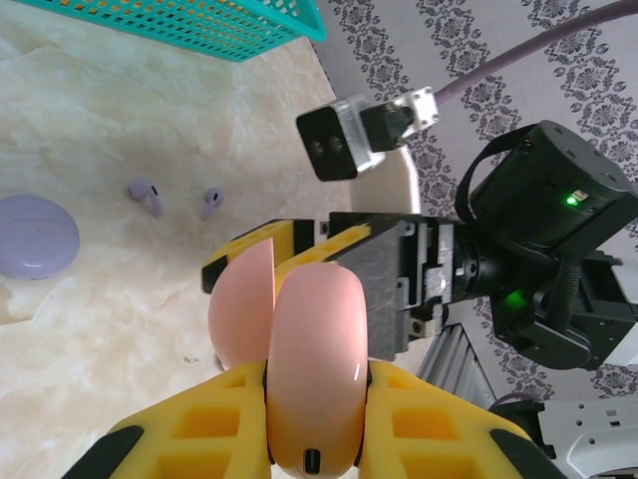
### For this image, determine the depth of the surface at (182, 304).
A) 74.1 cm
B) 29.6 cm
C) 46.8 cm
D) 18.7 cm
B) 29.6 cm

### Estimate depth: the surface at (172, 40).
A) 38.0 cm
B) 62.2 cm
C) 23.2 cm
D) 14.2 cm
A) 38.0 cm

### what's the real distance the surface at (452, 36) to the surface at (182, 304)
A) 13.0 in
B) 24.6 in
B) 24.6 in

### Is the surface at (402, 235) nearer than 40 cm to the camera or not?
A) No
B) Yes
B) Yes

